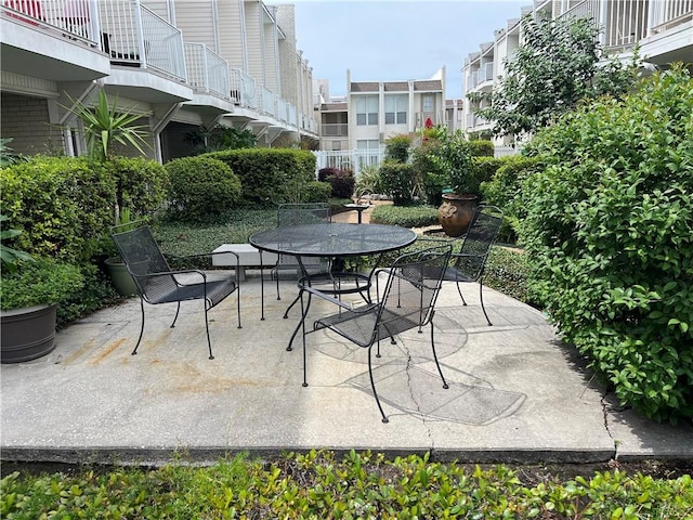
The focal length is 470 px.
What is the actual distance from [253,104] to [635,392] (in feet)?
50.8

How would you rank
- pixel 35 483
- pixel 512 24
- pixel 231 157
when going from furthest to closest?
pixel 512 24 > pixel 231 157 > pixel 35 483

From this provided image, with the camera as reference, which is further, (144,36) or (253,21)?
(253,21)

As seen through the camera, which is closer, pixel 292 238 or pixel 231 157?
pixel 292 238

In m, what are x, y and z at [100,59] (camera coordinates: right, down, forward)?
(-3.54, -2.89, 6.69)

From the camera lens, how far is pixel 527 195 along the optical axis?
143 inches

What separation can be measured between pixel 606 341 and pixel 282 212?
3608mm

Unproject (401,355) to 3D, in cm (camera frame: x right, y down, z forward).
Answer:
(42, 74, 358)

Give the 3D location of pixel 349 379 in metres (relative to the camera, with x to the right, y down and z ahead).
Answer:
(0.02, 0.82, 3.17)

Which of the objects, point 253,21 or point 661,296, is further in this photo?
point 253,21

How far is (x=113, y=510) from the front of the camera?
1.75 meters

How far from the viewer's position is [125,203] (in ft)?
17.6

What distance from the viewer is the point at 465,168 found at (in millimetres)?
8414

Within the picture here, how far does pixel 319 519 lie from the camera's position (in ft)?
5.76

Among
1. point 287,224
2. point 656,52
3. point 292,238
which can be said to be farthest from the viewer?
point 656,52

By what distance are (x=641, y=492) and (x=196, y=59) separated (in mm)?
12772

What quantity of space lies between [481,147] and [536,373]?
10014 mm

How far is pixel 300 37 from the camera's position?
1005 inches

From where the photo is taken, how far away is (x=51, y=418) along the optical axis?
2701 millimetres

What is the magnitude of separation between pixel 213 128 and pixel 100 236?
10258 mm

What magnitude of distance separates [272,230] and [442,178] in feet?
16.2

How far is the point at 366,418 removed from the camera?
269cm

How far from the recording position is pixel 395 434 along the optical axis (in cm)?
253
